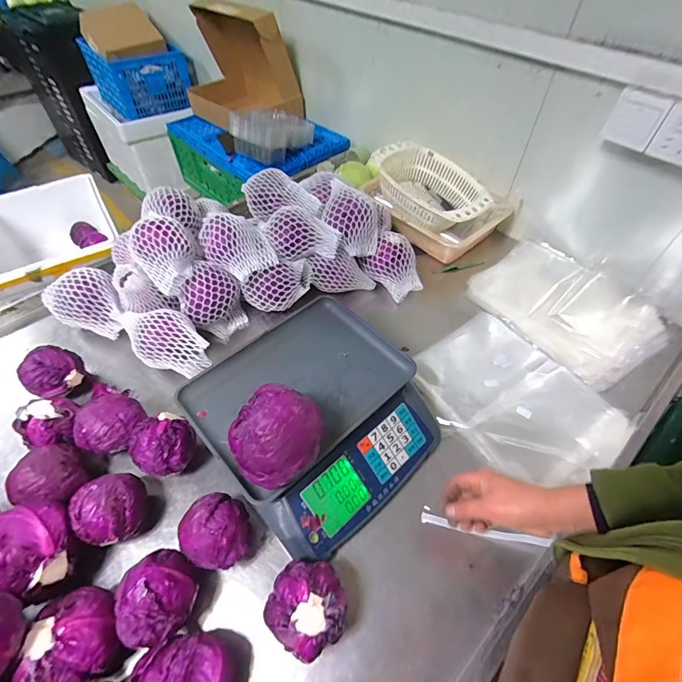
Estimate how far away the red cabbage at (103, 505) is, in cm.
57.9
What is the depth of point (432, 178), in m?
0.953
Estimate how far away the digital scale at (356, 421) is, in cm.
64.6
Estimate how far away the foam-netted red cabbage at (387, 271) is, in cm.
91.4
